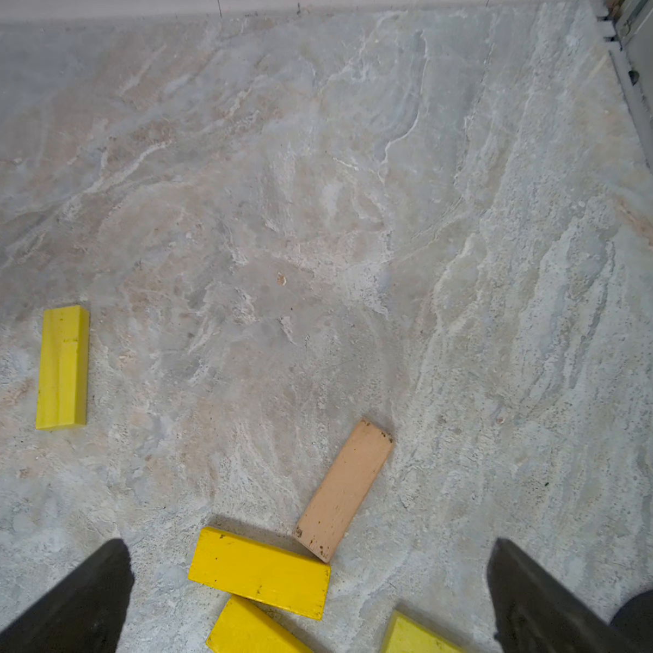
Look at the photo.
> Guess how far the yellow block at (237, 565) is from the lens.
Around 244mm
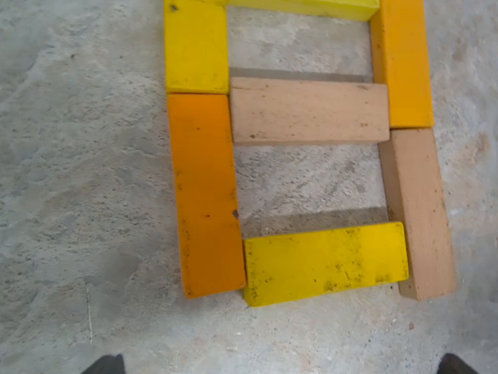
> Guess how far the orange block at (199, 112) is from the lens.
Around 153mm
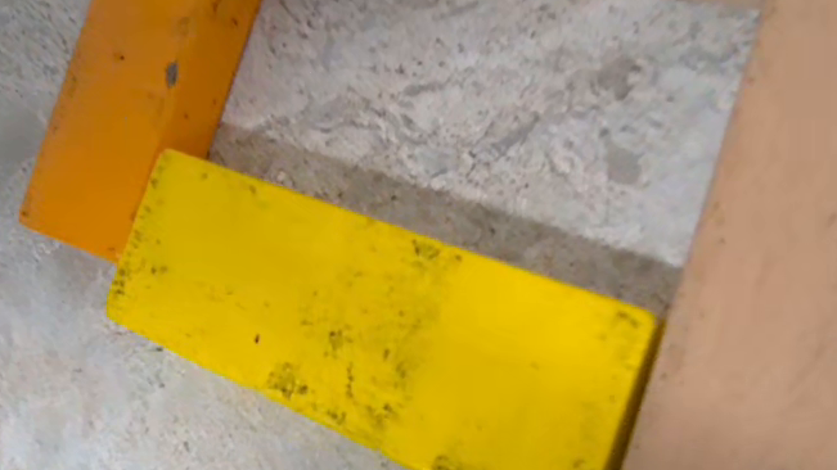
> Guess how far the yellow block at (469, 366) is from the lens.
Around 124mm
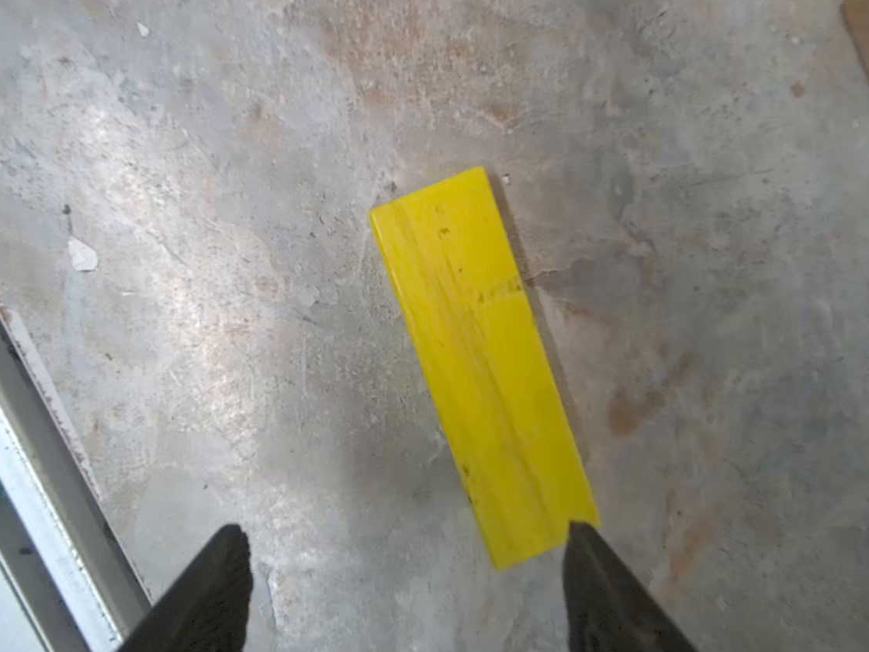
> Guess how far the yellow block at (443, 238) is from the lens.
Around 126mm
